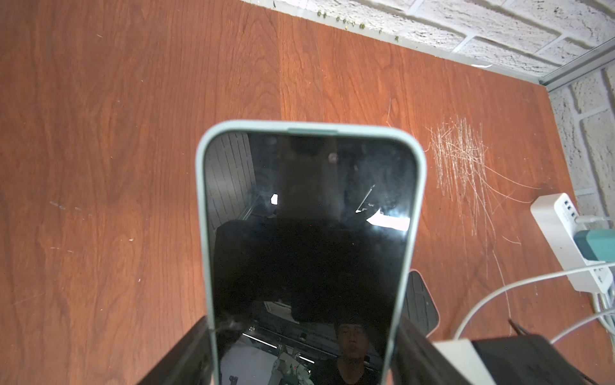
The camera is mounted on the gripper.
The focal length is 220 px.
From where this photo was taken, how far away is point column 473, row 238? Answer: 31.9cm.
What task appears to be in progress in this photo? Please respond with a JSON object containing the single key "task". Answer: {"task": "holding or moving a smartphone above a wooden table"}
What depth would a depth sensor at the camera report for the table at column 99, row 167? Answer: 20.3cm.
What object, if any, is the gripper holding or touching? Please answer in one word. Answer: Smartphone
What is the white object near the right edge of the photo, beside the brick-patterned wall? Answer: It is a white power strip with a teal plug or adapter attached to it.
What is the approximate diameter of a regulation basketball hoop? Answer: A regulation basketball hoop is approximately 46 centimetres, or 18 inches, in diameter.
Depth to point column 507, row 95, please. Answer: 41.2cm.
